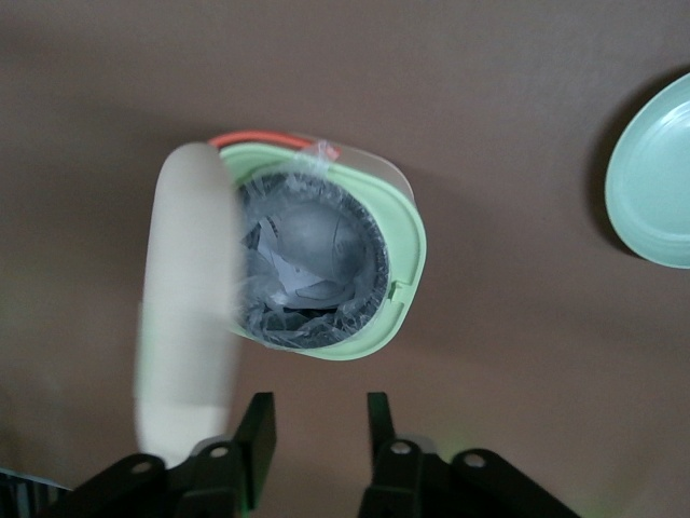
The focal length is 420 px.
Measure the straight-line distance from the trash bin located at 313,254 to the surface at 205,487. 23.2 cm
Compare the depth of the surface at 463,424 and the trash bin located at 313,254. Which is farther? the surface at 463,424
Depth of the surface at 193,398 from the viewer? 24.8 cm
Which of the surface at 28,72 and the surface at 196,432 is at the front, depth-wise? the surface at 196,432
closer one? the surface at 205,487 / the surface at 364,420 the surface at 205,487
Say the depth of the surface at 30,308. 56.7 cm
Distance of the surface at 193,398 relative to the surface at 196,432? 2.0 cm
